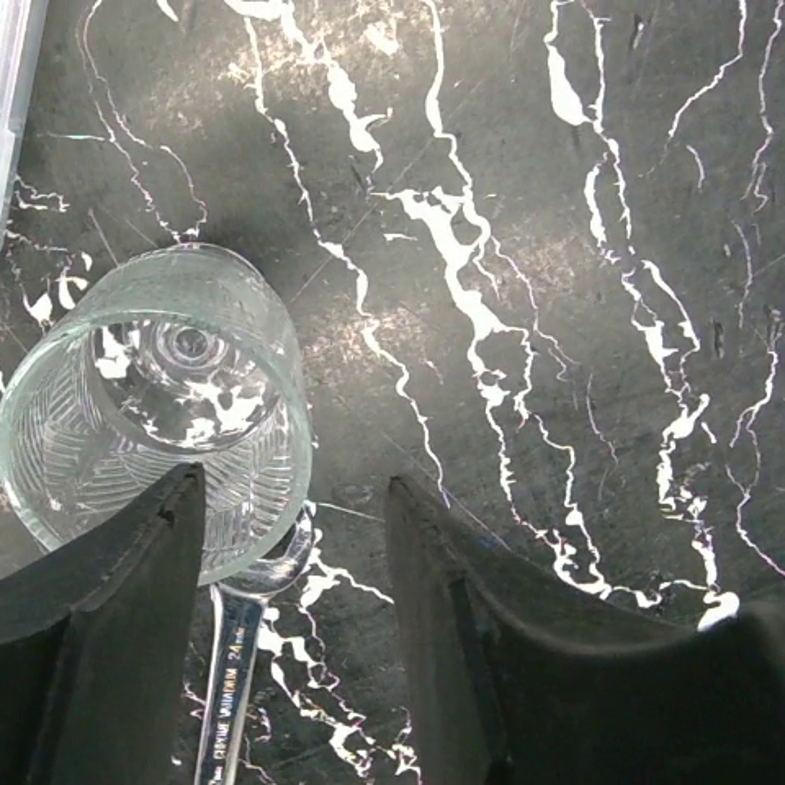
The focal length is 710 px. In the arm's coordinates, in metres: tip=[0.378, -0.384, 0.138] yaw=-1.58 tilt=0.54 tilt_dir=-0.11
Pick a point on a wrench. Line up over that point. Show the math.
Wrench: pixel (241, 596)
Where the gripper would land: (290, 468)
Offset right in the picture ~ -0.016 m
Offset up in the picture ~ -0.111 m
Picture right, in the arm's axes = (cos(yaw), sin(yaw)) = (cos(-1.58), sin(-1.58)) = (-0.009, -1.000)
Picture up, in the arm's axes = (-sin(yaw), cos(yaw)) = (1.000, -0.009)
Move = offset right * picture right + offset up * picture up = -0.016 * (-0.009, -1.000) + (-0.111) * (1.000, -0.009) = (-0.111, 0.017) m
Target = tip + move = (0.378, -0.384) + (-0.111, 0.017) = (0.267, -0.367) m
Length of the move = sqrt((-0.111)**2 + 0.017**2) = 0.112 m
Lined up before the move (within 0.02 m)? 0.112 >= 0.02, so no
